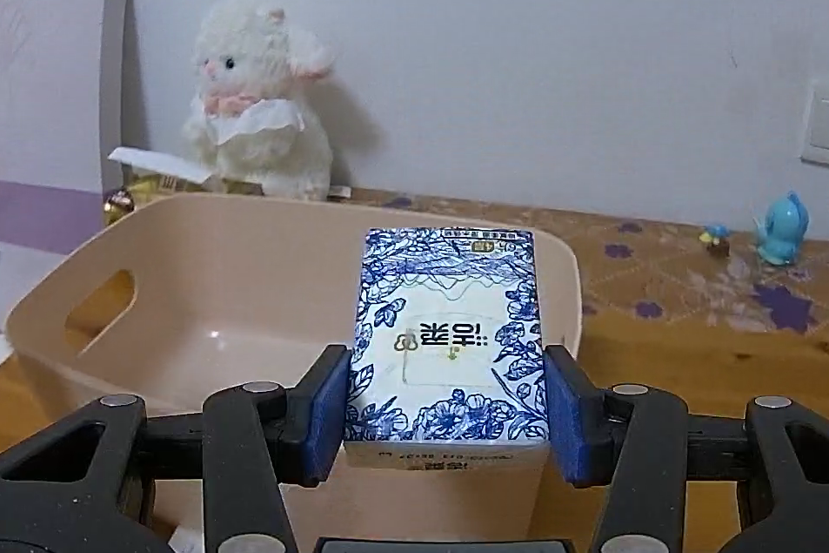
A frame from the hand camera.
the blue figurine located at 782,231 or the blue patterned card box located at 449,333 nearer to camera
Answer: blue patterned card box
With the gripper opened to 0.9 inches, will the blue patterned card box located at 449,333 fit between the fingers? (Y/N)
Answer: N
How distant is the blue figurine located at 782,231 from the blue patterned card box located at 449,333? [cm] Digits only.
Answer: 55.8
